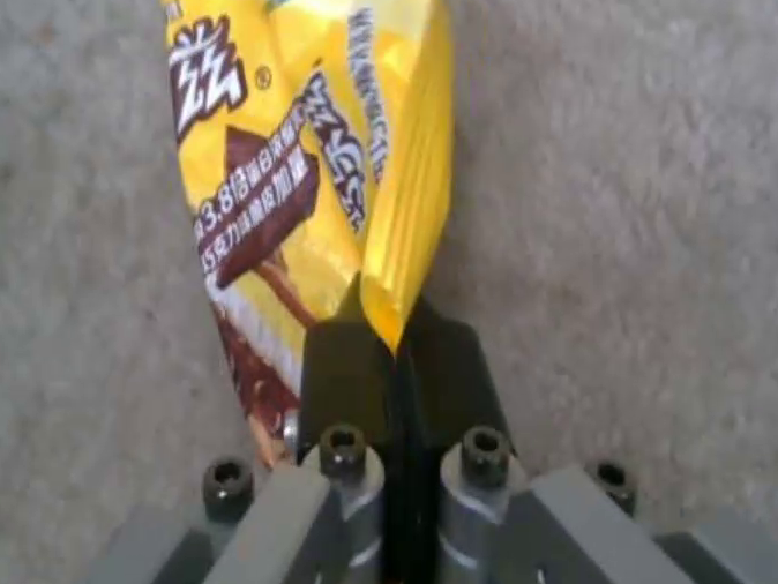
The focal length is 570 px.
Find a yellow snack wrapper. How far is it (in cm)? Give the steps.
Pixel: (312, 46)
Edges: (184, 185), (451, 158)
Span in pixels = sqrt((451 - 184)**2 + (185 - 158)**2) = 268 px
True span ~ 5.9 cm
Distance from the camera = focal length * true span / span in pixels = 570 * 5.9 / 268 = 12.5 cm
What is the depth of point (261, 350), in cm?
12.4
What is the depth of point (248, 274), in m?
0.124
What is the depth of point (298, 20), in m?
0.123
